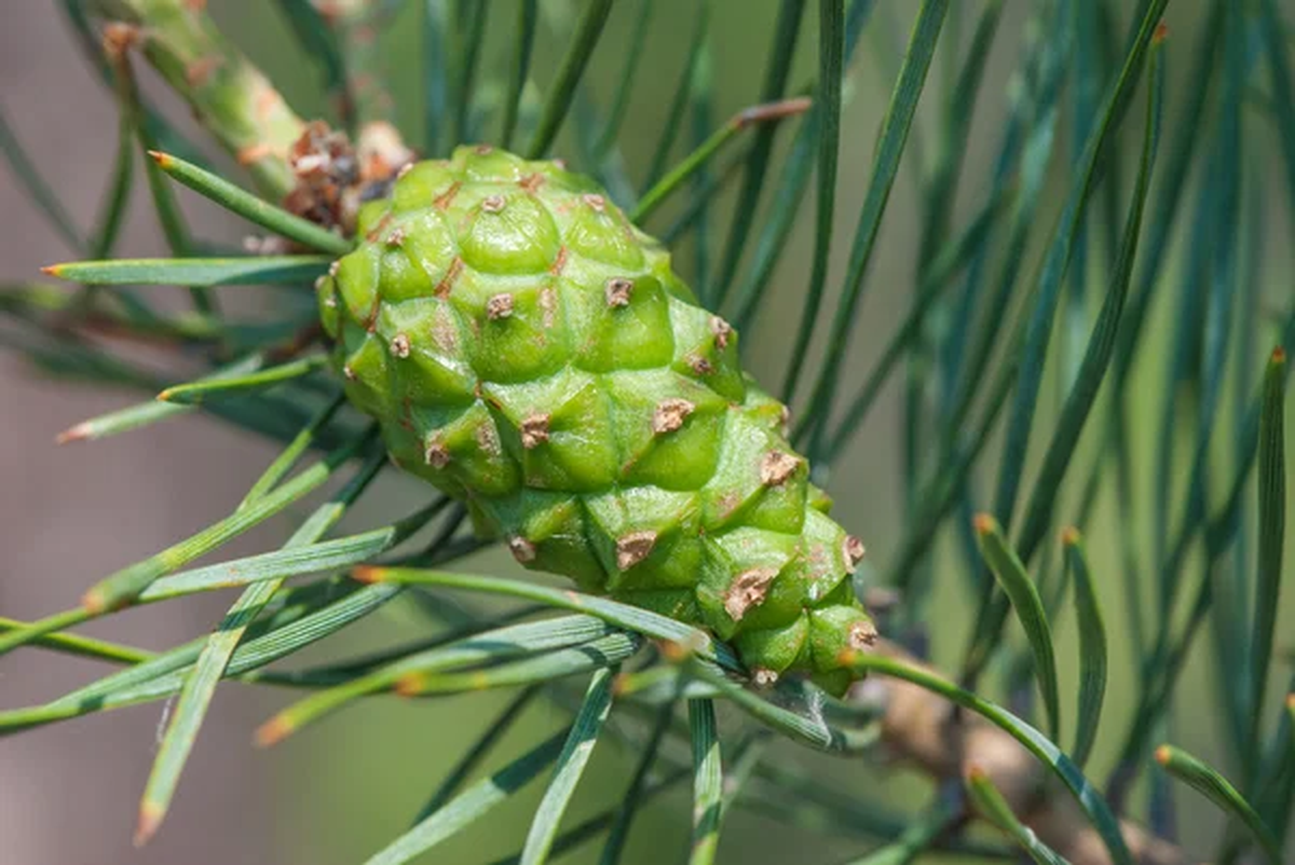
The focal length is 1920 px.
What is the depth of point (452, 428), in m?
0.11
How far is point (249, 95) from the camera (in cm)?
13.8
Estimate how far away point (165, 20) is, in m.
0.14
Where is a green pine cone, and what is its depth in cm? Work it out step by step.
Position in the image: (588, 406)
Edges: (367, 203), (851, 674)
Size in the image = √((851 − 367)² + (674 − 203)²) = 675 px
Actual size ≈ 4.0 cm
Depth = focal length × actual size / size in the image = 1920 × 4.0 / 675 = 11.4 cm
